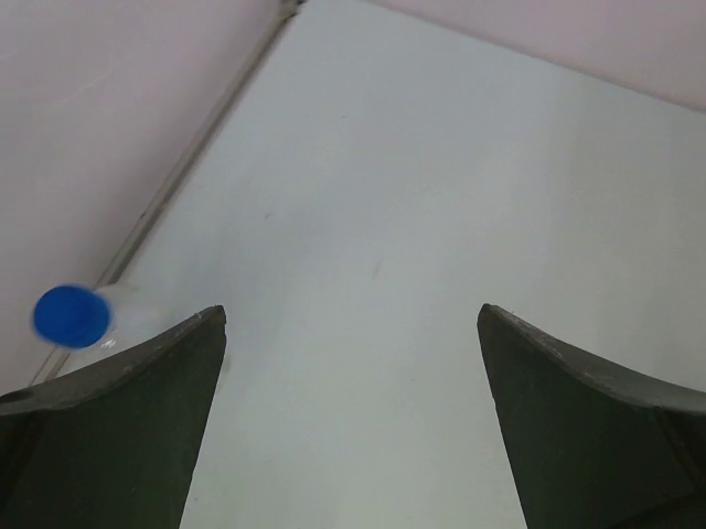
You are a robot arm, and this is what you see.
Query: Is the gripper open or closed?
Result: The gripper is open, with its two fingers apart.
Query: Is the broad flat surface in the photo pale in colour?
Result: Yes, it is pale.
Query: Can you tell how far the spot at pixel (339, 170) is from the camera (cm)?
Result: 52.3 cm
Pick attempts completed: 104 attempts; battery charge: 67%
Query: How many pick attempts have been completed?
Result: 104 attempts
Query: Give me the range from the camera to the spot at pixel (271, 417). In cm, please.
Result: 41.7 cm
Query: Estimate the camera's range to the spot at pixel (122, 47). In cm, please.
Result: 41.7 cm
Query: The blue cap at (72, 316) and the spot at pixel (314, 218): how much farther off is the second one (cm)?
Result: 28.6 cm
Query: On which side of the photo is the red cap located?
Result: The cap is blue, and it is on the left.
